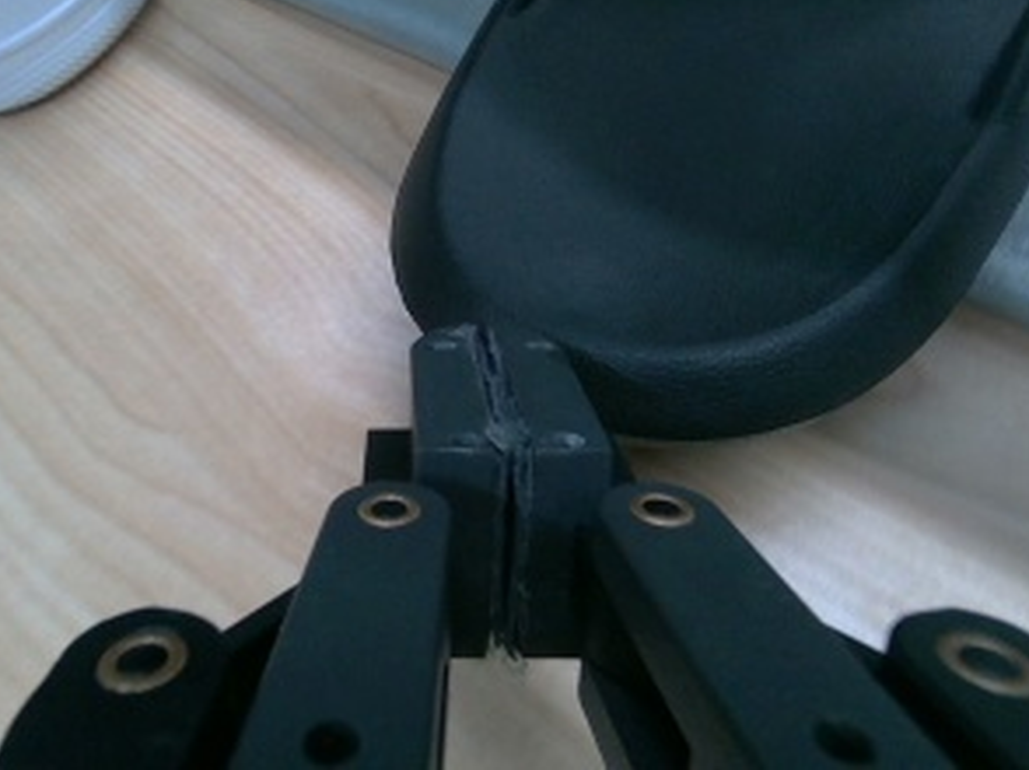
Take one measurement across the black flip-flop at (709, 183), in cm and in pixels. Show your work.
Real size ≈ 8.4 cm
Opposite edges: (404, 183), (1027, 183)
Size in the image = 1027 - 404 = 623 px
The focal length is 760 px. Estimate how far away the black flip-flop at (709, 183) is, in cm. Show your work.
Distance from the camera = focal length × real size / size in the image = 760 × 8.4 / 623 = 10.2 cm
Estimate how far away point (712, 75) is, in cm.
11.3
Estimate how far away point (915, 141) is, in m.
0.10
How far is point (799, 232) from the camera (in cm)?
9.6
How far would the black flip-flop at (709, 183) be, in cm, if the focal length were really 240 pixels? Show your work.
Distance from the camera = focal length × real size / size in the image = 240 × 8.4 / 623 = 3.2 cm
